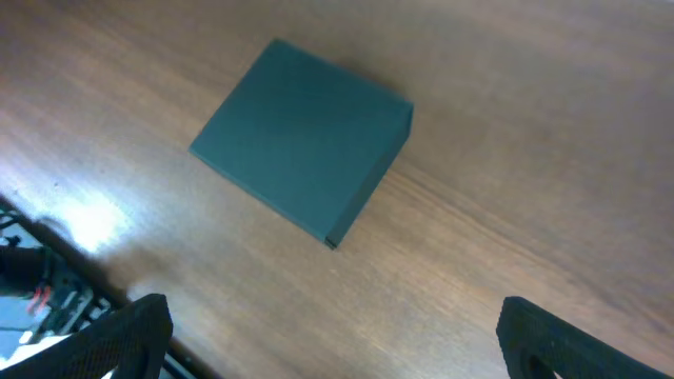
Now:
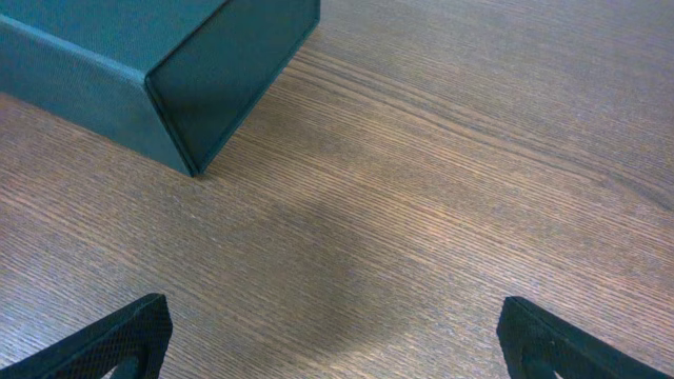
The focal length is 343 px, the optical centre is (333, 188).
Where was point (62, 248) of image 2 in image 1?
[278, 280]
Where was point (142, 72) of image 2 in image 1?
[323, 236]
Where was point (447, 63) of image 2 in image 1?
[492, 177]
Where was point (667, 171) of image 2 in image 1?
[624, 278]
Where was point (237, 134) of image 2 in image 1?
[355, 223]
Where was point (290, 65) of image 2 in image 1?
[386, 175]
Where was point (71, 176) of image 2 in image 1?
[276, 241]
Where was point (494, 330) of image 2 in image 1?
[474, 353]
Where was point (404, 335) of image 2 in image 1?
[429, 347]
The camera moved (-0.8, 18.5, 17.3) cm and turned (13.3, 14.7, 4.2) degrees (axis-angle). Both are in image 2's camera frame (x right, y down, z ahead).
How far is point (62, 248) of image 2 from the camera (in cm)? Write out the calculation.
Same point in image 1: (278, 280)
Lens distortion: small
Corrected for the turn = (278, 280) rotated by (-13.3, -14.7, -4.2) degrees = (182, 394)
Disparity in y = 394 - 248 = 146 px
Pixels from centre = 394 - 188 = 206 px
Depth = (focal length * move down - pixels from centre * move ahead) / disparity = (343 * 18.5 - 206 * 17.3) / 146 = (6345.5 - 3563.8) / 146 = 2781.7 / 146 = 19.1 cm
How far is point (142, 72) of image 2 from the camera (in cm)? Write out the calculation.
Same point in image 1: (323, 236)
Lens distortion: small
Corrected for the turn = (323, 236) rotated by (-13.3, -14.7, -4.2) degrees = (235, 330)
Disparity in y = 330 - 72 = 258 px
Pixels from centre = 330 - 188 = 142 px
Depth = (focal length * move down - pixels from centre * move ahead) / disparity = (343 * 18.5 - 142 * 17.3) / 258 = (6345.5 - 2456.6) / 258 = 3888.9 / 258 = 15.1 cm
